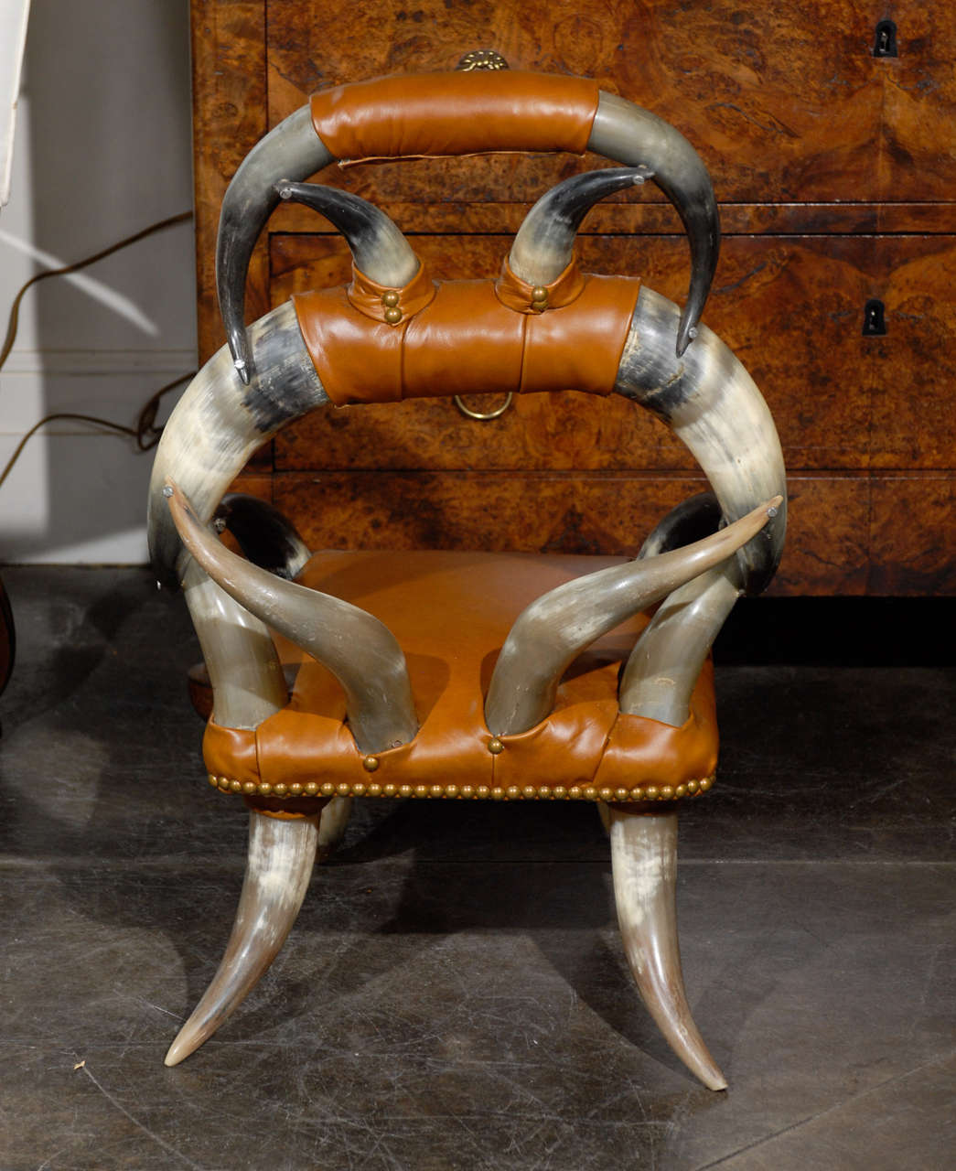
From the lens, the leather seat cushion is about 1.77 meters away.
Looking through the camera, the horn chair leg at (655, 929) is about 1.83 meters away.
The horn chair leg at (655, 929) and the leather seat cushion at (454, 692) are 0.26 meters apart.
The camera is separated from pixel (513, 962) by 2.04 meters.
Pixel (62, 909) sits 2.14 meters from the camera.
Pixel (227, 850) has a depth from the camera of 2.28 meters.
